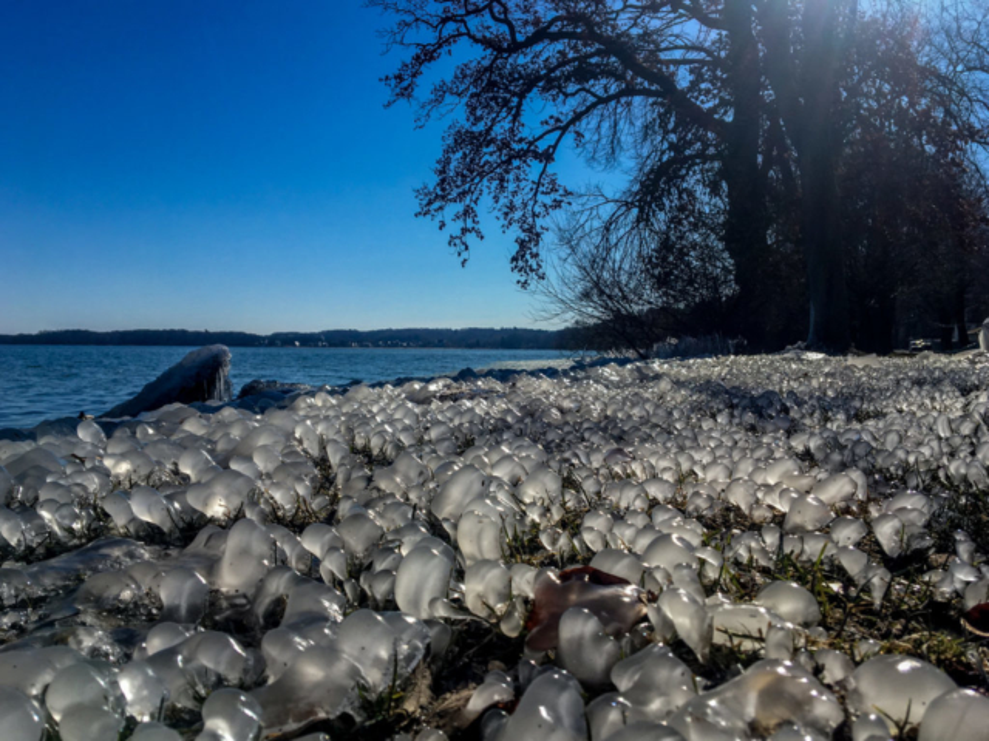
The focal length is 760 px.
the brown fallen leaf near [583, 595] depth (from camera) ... 0.591 meters
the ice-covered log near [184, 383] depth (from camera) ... 2.385 meters
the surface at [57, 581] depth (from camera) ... 0.684 meters
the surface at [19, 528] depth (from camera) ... 0.752 meters
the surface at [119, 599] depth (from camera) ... 0.656 meters
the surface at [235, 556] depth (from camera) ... 0.663 meters
